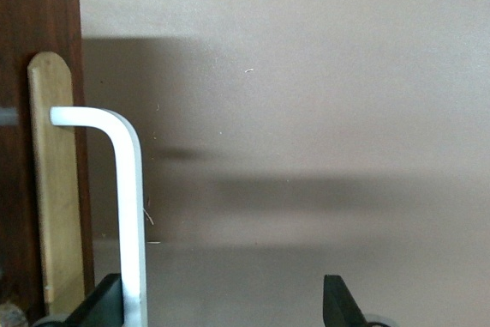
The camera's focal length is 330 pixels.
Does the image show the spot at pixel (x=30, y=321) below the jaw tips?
Yes.
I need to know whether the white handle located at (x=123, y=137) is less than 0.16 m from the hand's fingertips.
Yes.
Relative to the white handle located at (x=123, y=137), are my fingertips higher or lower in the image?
Lower.
